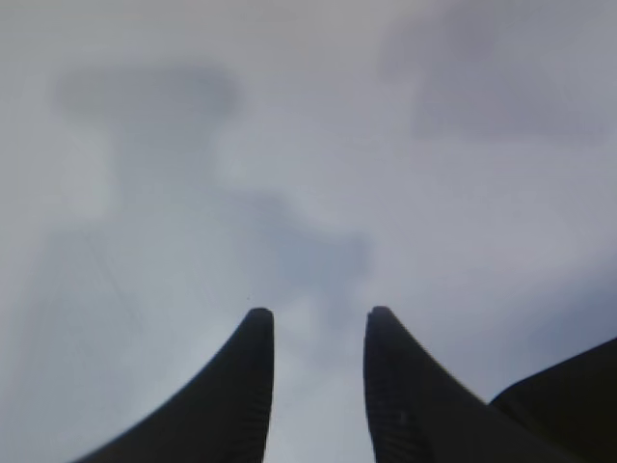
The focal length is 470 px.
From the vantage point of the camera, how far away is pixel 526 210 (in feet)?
0.742

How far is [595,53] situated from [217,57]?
0.179 meters

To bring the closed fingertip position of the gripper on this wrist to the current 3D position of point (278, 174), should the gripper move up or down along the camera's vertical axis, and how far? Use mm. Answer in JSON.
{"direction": "up", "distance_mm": 57}

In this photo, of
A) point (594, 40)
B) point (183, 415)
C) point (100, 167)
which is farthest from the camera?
point (100, 167)

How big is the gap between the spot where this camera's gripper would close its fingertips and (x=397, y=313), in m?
0.126

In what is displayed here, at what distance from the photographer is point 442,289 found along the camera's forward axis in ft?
0.767

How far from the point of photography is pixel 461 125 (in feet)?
0.749

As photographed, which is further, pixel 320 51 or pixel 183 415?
pixel 320 51

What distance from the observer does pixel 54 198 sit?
261 mm

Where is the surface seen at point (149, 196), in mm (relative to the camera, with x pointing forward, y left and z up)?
(252, 84, 10)

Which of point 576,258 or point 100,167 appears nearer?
point 576,258

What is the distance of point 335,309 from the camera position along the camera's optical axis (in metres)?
0.242

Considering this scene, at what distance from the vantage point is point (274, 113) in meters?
0.241

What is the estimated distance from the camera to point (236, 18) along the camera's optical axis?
0.241 metres

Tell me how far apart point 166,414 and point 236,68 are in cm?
20.0

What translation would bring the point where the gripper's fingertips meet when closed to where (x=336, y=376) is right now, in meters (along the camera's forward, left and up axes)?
(0.124, -0.012, -0.047)

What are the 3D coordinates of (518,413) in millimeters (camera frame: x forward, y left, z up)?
(231, -101, -95)

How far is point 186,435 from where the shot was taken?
0.220 ft

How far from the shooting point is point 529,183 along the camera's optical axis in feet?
0.739

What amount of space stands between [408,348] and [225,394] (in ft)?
0.124

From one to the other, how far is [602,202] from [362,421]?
15.6 centimetres

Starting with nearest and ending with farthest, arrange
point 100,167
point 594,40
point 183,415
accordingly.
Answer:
point 183,415, point 594,40, point 100,167

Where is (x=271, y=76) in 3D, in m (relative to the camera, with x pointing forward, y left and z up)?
(0.240, 0.019, 0.070)

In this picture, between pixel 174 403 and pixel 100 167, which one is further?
pixel 100 167

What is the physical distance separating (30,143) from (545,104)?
265mm

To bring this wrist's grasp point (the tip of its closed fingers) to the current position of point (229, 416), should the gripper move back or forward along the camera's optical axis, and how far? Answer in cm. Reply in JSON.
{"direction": "back", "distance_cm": 4.7}

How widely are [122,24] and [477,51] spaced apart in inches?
7.08
